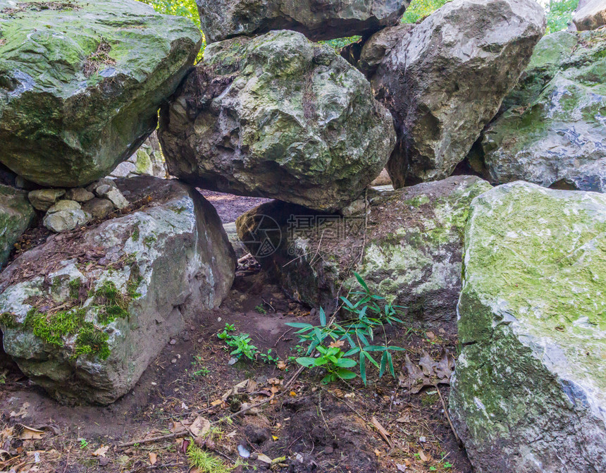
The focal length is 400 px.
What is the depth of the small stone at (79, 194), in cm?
320.3
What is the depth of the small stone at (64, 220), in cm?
305.5
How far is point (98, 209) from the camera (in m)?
3.23
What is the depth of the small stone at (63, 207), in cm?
310.4
